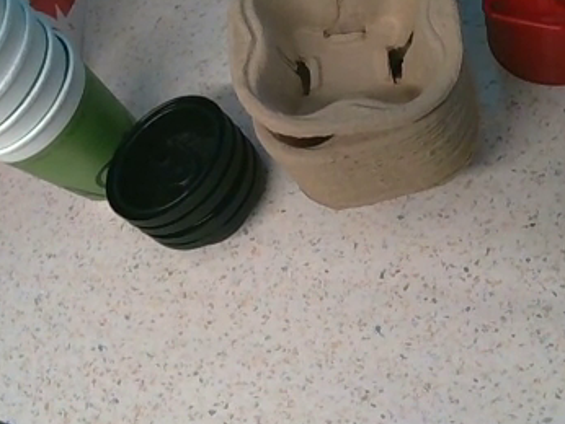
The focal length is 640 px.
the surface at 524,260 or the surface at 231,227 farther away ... surface at 231,227
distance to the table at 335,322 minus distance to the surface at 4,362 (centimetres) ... -9.0
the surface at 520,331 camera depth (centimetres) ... 32.4
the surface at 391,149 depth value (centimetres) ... 29.2
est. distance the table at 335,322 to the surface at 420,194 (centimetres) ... 9.0
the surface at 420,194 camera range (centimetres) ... 37.7
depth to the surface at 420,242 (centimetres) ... 36.6
